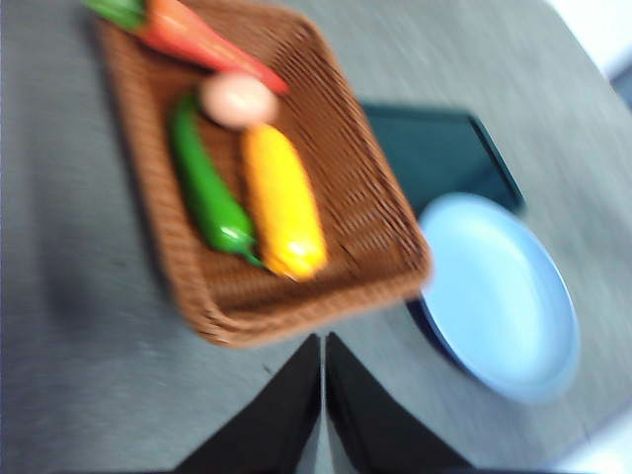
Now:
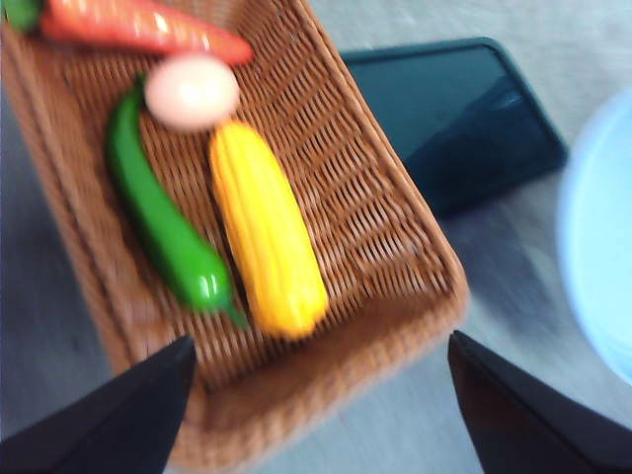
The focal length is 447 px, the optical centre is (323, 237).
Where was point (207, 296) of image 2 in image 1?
[232, 240]
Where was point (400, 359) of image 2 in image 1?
[378, 301]
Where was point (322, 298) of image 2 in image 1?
[321, 254]
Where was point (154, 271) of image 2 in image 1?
[190, 219]
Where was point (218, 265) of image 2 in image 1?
[243, 219]
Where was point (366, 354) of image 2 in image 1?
[350, 294]
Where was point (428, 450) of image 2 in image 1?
hidden
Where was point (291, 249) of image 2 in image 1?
[301, 212]
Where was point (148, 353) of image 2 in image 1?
[190, 260]
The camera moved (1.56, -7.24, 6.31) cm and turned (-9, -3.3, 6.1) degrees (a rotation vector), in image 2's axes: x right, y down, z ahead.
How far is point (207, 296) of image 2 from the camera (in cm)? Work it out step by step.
In image 1: (232, 240)
Lens distortion: small
With the camera's turn undone = (232, 240) rotated by (9, 3.3, -6.1) degrees = (255, 178)
Disparity in y = 178 - 296 = -118 px
Pixels from centre = 178 - 237 = -59 px
Depth = (focal length * move down - pixels from centre * move ahead) / disparity = (447 * (-7.24) - (-59) * 6.31) / (-118) = (-3236.28 - (-372.29)) / (-118) = -2863.99 / (-118) = 24.3 cm
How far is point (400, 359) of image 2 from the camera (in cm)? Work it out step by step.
In image 1: (378, 301)
Lens distortion: small
With the camera's turn undone = (378, 301) rotated by (9, 3.3, -6.1) degrees = (407, 223)
Disparity in y = 223 - 359 = -136 px
Pixels from centre = 223 - 237 = -14 px
Depth = (focal length * move down - pixels from centre * move ahead) / disparity = (447 * (-7.24) - (-14) * 6.31) / (-136) = (-3236.28 - (-88.34)) / (-136) = -3147.94 / (-136) = 23.1 cm
